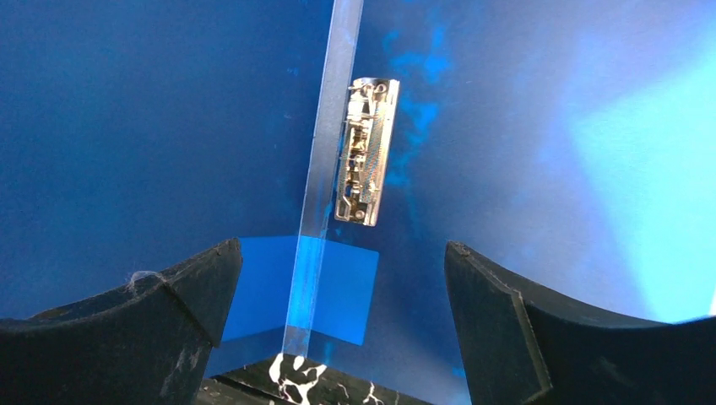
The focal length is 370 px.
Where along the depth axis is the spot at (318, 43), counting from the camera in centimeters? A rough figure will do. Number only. 25
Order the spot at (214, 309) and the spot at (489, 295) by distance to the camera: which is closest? spot at (489, 295)
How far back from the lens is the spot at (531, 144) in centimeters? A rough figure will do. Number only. 25
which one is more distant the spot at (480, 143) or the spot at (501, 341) spot at (480, 143)
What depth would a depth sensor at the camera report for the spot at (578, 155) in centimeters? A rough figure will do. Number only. 25
